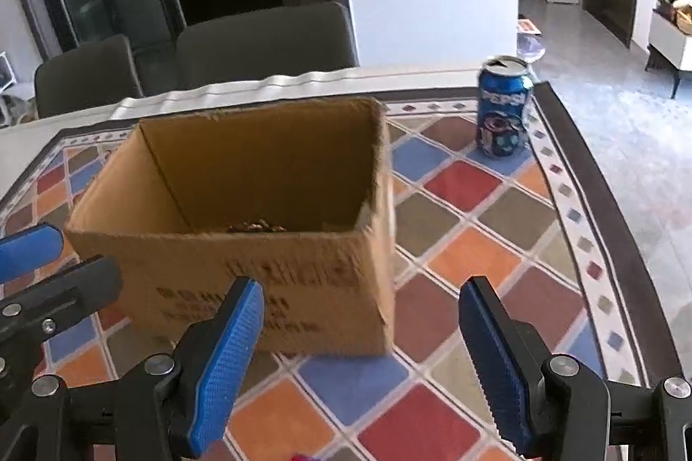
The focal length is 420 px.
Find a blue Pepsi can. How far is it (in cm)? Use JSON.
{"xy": [506, 80], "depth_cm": 41.1}
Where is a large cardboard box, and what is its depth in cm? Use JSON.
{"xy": [307, 168], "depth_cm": 36.5}
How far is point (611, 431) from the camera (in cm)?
6.2
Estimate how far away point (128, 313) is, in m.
0.304
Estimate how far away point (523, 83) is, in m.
0.412
